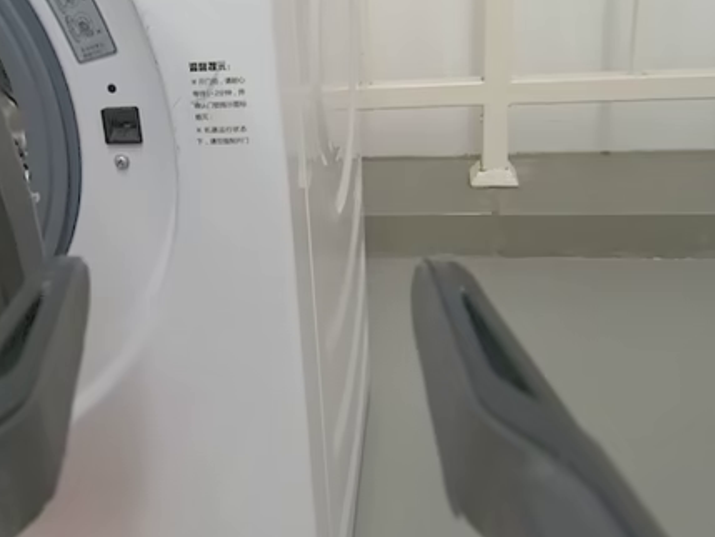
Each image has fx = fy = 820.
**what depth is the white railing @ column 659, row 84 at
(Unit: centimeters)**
135 cm

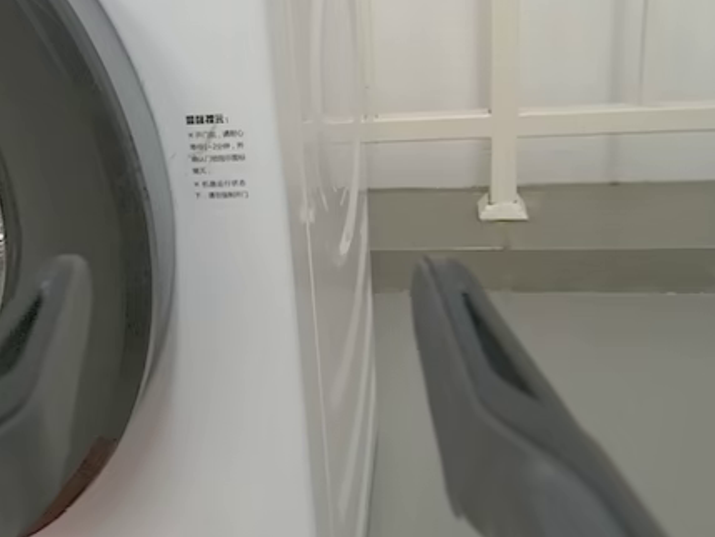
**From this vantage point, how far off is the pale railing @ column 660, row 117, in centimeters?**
135 cm

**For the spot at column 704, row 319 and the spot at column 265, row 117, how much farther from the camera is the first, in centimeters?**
84 cm

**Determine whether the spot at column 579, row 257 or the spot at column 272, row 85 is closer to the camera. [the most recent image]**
The spot at column 272, row 85

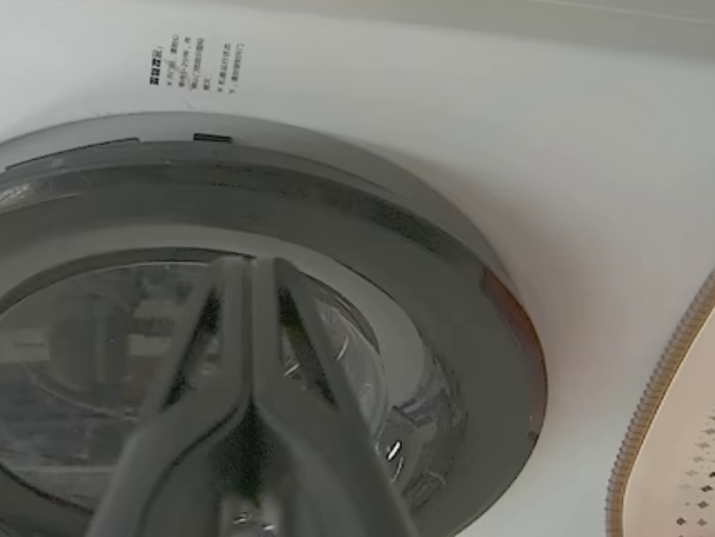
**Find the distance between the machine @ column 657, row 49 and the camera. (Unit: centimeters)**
45 cm

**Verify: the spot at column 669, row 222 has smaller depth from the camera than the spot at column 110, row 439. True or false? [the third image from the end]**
False

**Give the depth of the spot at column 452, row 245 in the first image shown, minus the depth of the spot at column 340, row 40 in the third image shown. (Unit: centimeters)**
93 cm

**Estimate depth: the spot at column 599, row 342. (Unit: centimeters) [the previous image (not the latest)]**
120 cm

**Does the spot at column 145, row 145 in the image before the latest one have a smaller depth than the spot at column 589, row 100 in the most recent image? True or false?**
True

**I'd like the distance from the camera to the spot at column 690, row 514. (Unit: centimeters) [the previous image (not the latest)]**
89 cm

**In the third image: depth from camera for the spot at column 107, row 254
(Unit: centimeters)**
45 cm

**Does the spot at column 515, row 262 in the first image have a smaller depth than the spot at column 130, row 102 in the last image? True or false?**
False

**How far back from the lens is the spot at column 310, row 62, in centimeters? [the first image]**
50 cm

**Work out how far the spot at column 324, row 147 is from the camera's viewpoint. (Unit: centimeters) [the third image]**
44 cm

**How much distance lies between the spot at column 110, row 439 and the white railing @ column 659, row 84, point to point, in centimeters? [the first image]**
111 cm

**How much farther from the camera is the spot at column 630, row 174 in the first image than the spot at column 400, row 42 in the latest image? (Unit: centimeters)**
103 cm

